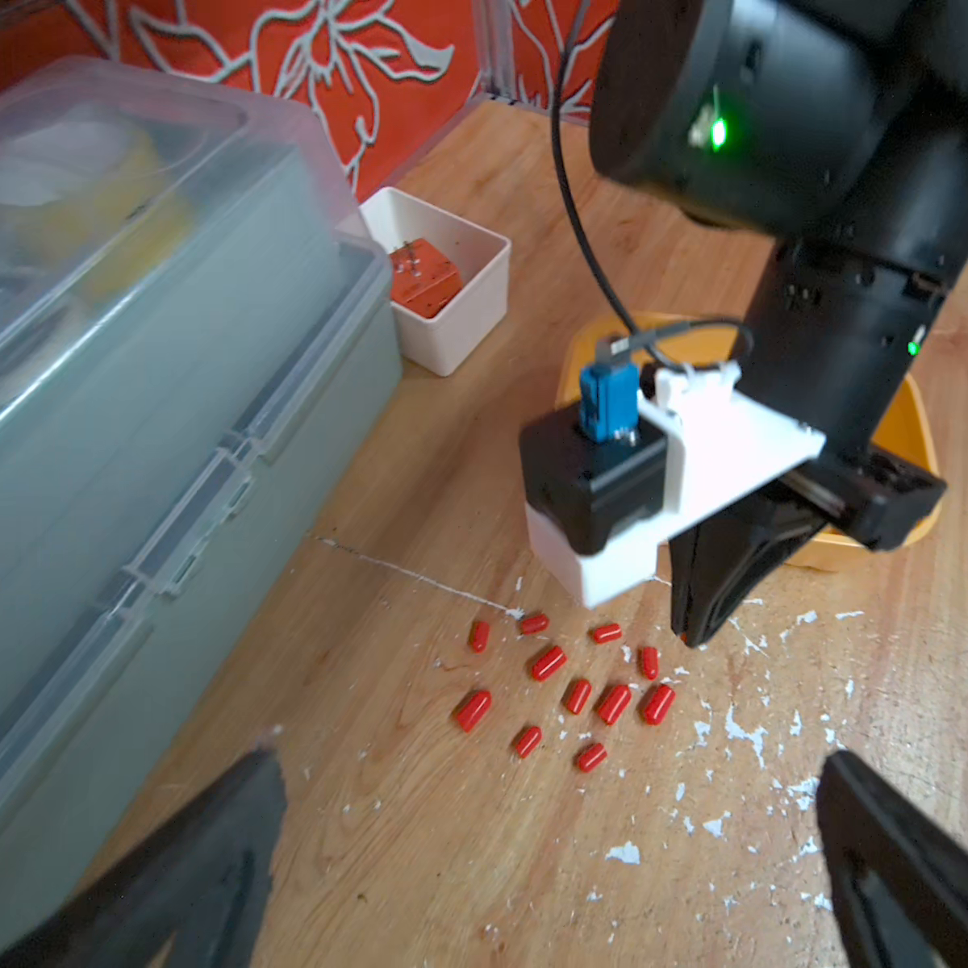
Pointing the fingers straight at the storage box located at (77, 360) calls for a shift of 196 millimetres to the left and 22 millimetres up.
The range from the camera to the storage box located at (77, 360) is 228 millimetres.
The lateral correction needed for the small white bin located at (438, 340) is to the left.
